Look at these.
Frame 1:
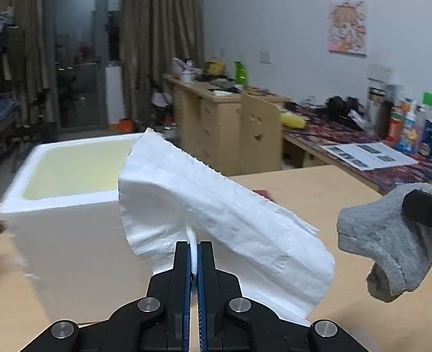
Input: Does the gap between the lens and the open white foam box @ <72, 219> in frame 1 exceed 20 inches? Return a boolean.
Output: False
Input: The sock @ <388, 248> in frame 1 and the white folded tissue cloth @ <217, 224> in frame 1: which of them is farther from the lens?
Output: sock
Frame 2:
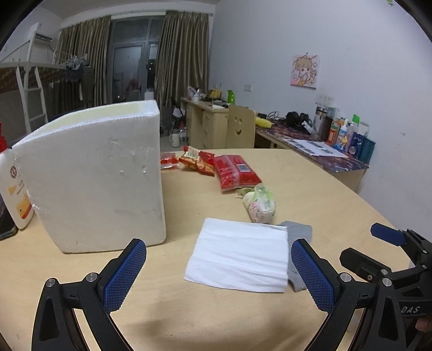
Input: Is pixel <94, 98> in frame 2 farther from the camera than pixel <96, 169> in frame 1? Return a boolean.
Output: True
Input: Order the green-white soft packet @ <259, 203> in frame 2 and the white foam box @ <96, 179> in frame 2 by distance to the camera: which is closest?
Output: white foam box
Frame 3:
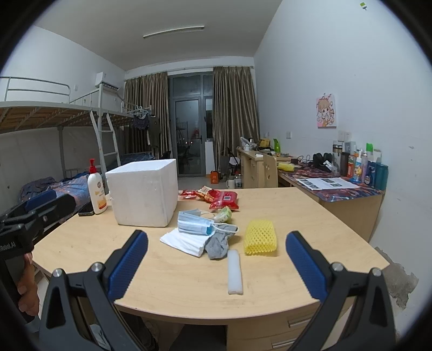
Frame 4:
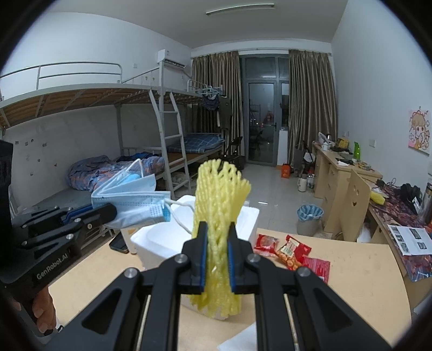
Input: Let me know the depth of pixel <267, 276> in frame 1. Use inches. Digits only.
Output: 5
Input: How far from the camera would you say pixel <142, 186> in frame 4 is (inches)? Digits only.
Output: 7
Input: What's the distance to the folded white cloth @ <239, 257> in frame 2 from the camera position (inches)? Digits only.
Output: 7
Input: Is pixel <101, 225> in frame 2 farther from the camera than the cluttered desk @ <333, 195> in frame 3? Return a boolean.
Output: False
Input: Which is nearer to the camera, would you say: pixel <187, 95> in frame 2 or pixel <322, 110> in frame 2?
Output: pixel <322, 110> in frame 2
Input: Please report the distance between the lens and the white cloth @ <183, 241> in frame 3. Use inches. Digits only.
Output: 13
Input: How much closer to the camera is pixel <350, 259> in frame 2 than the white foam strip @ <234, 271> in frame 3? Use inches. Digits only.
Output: 6
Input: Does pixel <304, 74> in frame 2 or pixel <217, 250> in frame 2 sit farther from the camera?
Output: pixel <304, 74> in frame 2
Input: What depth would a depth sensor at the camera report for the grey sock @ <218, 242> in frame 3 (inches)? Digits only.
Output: 13
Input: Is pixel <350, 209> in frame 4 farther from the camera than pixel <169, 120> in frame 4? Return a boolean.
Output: False
